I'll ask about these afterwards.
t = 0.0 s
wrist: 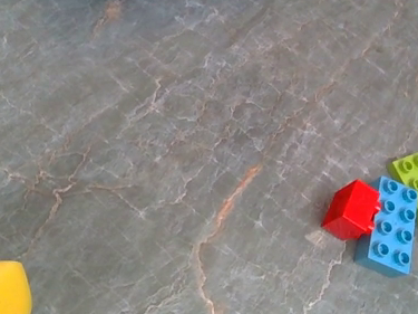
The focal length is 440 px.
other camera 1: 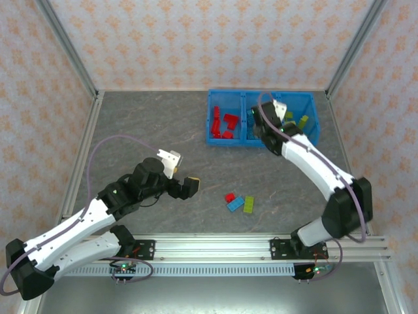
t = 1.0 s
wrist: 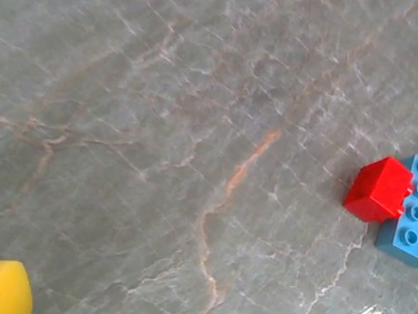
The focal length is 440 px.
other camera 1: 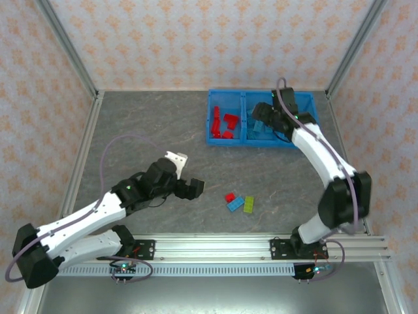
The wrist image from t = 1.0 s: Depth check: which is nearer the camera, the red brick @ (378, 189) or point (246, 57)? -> the red brick @ (378, 189)
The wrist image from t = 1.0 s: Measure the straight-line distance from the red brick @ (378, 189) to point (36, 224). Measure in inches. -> 7.4 inches
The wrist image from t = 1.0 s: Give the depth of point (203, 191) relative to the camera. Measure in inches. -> 10.2 inches
